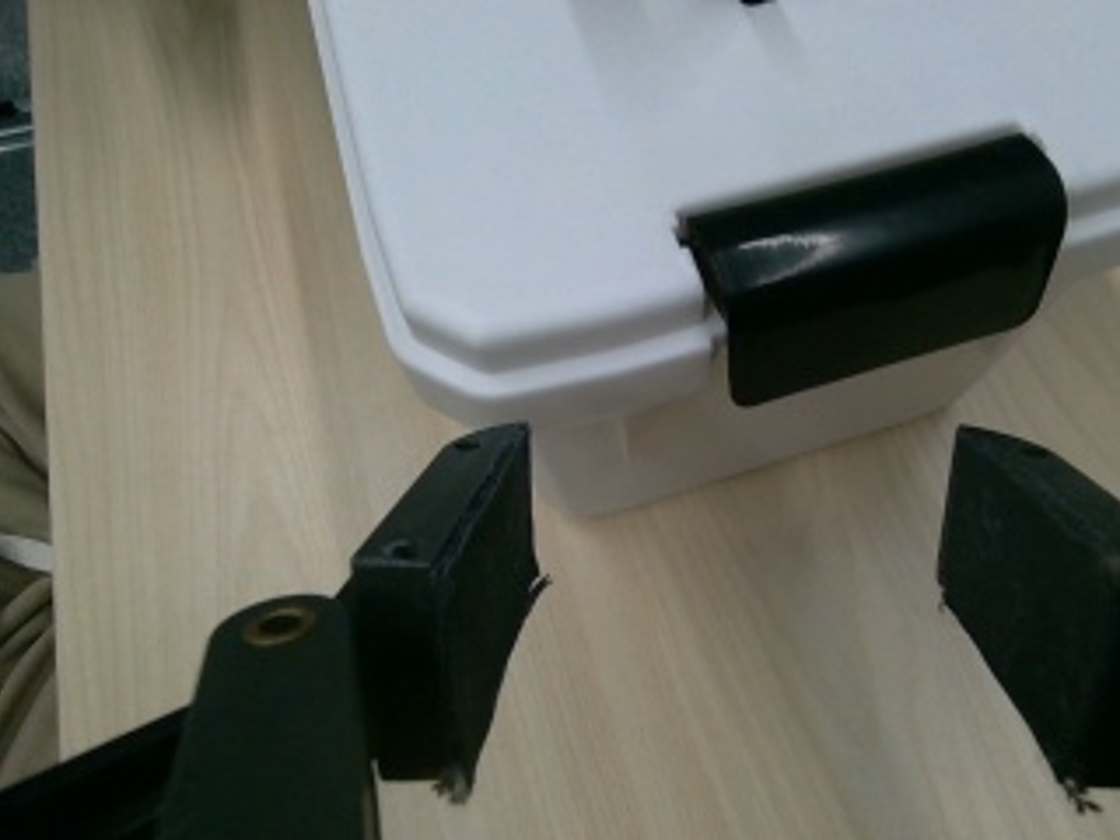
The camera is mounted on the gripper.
Q: Would moving the gripper leftward in the image take it from the black latch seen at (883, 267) toward the white lid?
A: yes
Q: Working left-to-right across the frame, which of the black latch and the white lid gets handled last, the black latch or the white lid?
A: the black latch
